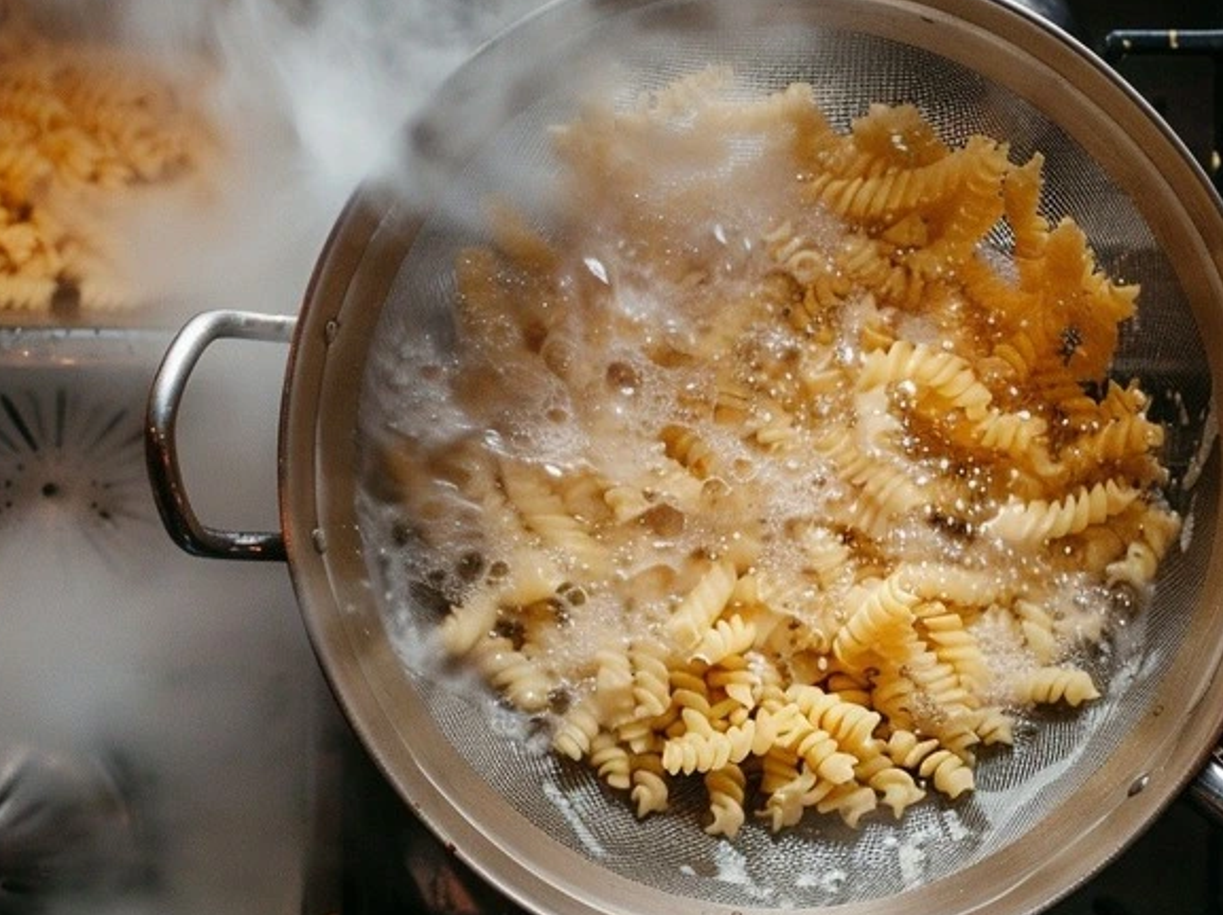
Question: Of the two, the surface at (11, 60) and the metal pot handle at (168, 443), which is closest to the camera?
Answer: The metal pot handle at (168, 443)

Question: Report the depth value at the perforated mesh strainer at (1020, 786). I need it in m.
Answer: 0.639 m

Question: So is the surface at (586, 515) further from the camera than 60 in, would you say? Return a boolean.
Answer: False

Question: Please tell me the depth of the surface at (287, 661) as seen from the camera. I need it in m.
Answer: 0.708 m

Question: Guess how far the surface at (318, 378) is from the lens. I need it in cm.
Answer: 59.2 cm

